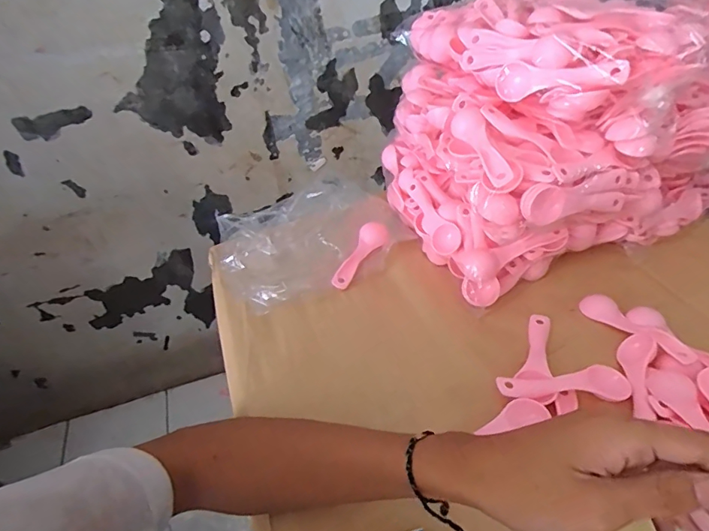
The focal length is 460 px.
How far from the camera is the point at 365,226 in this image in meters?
0.585

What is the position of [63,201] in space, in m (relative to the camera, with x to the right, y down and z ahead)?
(-0.692, -0.153, 1.089)

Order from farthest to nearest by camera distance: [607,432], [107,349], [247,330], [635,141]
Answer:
[107,349] > [247,330] > [635,141] > [607,432]

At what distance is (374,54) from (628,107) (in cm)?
74.2

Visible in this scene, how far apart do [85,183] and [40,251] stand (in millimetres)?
242

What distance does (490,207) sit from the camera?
1.388ft

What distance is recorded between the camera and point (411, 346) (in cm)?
48.0

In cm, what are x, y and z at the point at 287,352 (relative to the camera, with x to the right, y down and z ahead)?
(-7.2, 9.4, 49.0)

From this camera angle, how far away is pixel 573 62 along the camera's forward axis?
42.4 cm

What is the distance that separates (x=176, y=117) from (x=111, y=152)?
6.67 inches

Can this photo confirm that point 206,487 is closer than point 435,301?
Yes

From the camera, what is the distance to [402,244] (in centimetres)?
57.3

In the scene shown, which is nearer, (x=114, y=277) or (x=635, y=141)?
(x=635, y=141)

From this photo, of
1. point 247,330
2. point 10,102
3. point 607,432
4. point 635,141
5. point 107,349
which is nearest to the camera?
point 607,432

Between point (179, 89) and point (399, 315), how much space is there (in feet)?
2.551

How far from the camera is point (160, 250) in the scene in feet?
4.028

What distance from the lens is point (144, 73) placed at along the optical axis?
961mm

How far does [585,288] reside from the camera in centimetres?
49.9

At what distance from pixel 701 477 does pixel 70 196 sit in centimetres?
123.4

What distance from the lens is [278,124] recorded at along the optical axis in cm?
108.7

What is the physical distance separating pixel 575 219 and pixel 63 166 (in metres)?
1.068

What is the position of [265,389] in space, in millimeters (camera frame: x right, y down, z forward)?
(-90, 125, 461)

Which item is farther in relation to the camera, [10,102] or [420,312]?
[10,102]
